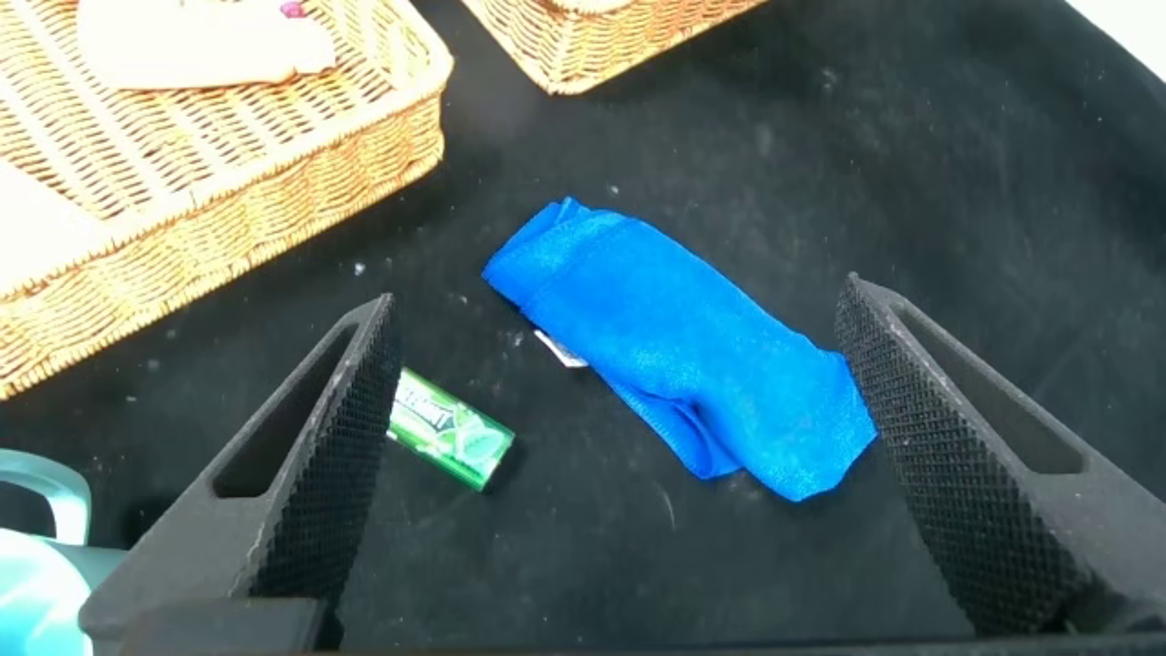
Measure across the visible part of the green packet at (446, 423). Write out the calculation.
Actual size ≈ 2.9 cm
Endpoints: (426, 457), (460, 401)
Apparent size = sqrt((460 - 426)^2 + (457 - 401)^2) = 66 px
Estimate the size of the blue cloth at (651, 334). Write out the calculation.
Actual size ≈ 19.8 cm
Endpoints: (512, 239), (847, 469)
Apparent size = sqrt((847 - 512)^2 + (469 - 239)^2) = 406 px
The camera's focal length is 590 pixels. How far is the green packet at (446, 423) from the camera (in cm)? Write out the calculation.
Depth = focal length * actual size / apparent size = 590 * 2.9 / 66 = 25.9 cm
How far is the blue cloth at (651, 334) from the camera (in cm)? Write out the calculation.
Depth = focal length * actual size / apparent size = 590 * 19.8 / 406 = 28.8 cm
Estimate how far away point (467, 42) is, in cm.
39.1
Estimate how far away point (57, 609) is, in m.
0.222
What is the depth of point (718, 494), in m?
0.301
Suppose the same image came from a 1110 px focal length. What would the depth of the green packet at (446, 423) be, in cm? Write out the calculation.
Depth = focal length * actual size / apparent size = 1110 * 2.9 / 66 = 48.8 cm
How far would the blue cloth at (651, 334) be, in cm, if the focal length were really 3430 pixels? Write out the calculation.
Depth = focal length * actual size / apparent size = 3430 * 19.8 / 406 = 167.3 cm
